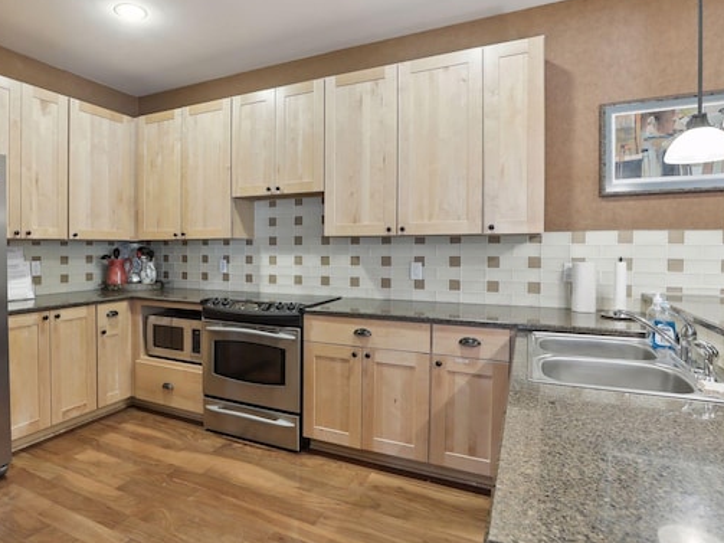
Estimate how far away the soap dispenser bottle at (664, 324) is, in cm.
166.1
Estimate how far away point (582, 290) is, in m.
2.34
